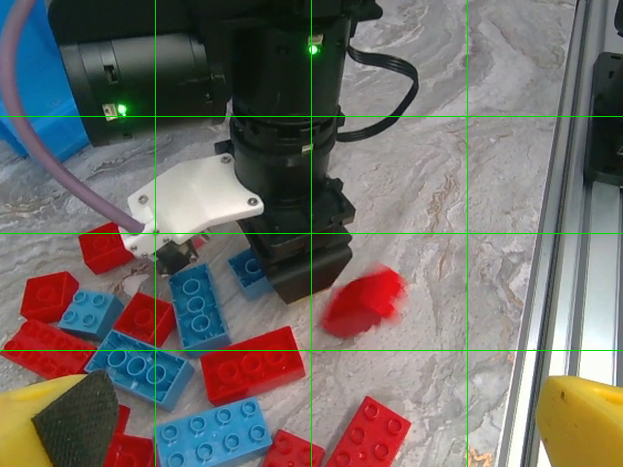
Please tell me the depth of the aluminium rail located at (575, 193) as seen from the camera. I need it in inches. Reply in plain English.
Maybe 15.0 in.

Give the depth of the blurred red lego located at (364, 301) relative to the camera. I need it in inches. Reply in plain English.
Roughly 10.4 in.

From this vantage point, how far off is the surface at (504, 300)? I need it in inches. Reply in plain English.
I'd say 12.7 in.

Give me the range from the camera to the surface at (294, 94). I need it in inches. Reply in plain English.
Around 8.0 in.

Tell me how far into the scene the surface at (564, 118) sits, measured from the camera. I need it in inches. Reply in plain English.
Its depth is about 17.2 in.

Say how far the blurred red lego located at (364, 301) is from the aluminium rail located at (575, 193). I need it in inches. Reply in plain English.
I get 9.7 in.

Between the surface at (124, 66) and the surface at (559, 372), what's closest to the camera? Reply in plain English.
The surface at (124, 66) is nearer.

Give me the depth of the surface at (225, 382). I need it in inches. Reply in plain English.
The depth is 11.0 in.

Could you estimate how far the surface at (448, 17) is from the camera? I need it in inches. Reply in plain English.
Maybe 22.2 in.

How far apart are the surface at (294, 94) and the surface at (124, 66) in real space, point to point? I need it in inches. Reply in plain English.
That's roughly 2.9 in.

